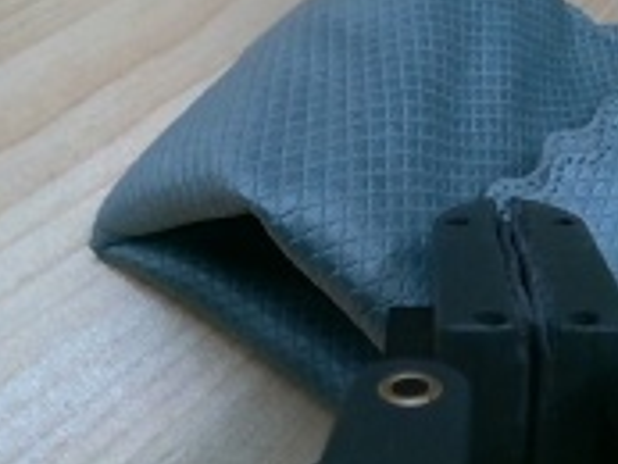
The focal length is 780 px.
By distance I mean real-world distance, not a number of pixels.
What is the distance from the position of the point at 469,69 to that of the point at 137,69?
0.074 meters

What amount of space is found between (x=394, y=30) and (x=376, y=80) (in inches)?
0.61

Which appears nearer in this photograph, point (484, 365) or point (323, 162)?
point (484, 365)

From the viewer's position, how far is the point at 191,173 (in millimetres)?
116

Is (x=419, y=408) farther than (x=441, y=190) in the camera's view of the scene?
No

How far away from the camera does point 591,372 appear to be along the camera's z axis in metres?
0.074

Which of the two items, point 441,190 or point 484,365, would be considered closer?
point 484,365

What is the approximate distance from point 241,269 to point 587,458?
0.241 feet

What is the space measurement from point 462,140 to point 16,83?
96 millimetres

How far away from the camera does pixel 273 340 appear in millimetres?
132

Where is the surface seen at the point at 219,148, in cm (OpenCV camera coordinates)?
(-1.2, -1.2, 11.5)

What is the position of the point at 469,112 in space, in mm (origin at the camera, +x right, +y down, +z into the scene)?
(29, -22, 138)

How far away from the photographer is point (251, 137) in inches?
4.52

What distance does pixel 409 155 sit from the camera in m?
0.114

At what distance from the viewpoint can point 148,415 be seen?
13.7 cm

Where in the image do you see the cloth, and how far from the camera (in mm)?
(384,133), 114 mm

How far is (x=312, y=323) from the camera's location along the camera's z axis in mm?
129

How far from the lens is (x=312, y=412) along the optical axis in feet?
0.430
